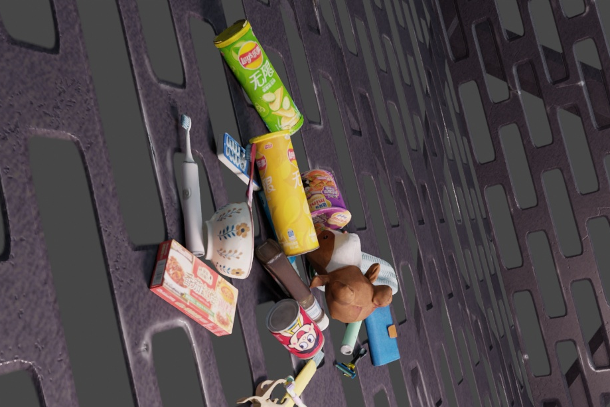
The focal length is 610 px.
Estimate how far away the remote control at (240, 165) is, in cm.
103.0
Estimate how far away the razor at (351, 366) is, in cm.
123.5
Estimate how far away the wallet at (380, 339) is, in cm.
137.3
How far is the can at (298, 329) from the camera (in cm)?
102.0
